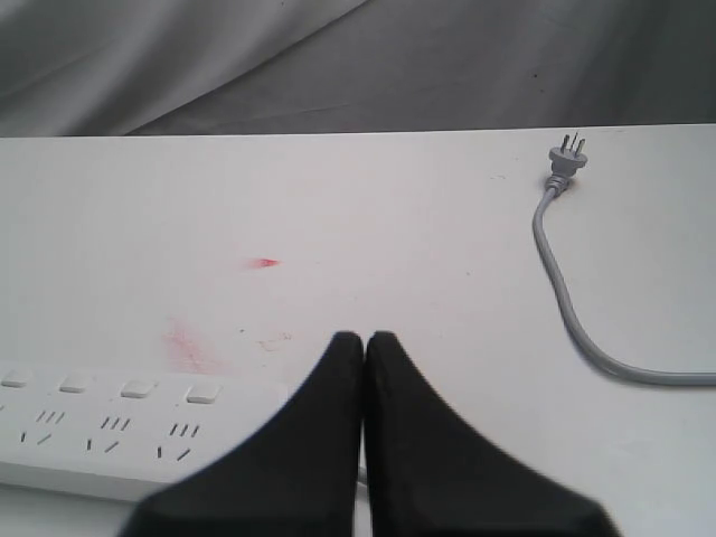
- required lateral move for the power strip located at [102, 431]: Left
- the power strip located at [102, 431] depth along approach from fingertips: 15.3 centimeters
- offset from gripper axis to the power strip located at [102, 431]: 14.1 centimeters to the left, 13.1 centimeters down
